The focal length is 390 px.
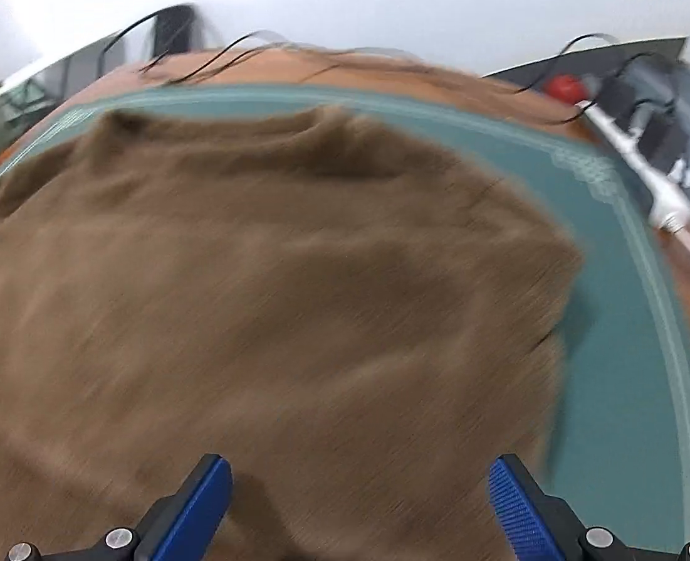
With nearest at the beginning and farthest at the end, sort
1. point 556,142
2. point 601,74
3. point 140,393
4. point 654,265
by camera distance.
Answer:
point 140,393 < point 654,265 < point 556,142 < point 601,74

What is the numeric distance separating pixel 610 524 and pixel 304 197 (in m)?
0.256

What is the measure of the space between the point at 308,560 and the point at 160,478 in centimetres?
6.3

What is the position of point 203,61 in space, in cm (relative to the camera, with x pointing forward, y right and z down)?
(54.1, -23.2, -37.6)

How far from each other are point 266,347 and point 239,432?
0.042 m

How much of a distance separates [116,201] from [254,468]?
22.4 centimetres

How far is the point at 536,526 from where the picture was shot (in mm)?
66

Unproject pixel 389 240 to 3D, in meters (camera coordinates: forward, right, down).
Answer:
(0.201, 0.023, -0.021)

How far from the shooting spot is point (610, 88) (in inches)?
15.28

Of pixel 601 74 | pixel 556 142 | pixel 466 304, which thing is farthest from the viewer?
pixel 601 74

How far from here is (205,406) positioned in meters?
0.142

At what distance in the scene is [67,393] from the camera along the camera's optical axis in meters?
0.142

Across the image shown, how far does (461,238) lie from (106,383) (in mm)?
186

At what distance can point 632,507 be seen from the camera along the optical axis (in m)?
0.131

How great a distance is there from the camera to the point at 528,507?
0.237ft

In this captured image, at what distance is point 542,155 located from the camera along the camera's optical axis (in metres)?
0.349

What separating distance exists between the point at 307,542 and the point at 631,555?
0.105 metres

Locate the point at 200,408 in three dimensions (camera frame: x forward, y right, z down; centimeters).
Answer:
(14.1, -5.9, 4.9)

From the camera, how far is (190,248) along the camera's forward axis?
7.94 inches

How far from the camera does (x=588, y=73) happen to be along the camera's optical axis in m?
1.401

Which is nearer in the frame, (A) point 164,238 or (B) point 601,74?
(A) point 164,238

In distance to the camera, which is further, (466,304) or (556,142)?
(556,142)

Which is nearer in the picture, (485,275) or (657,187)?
(485,275)
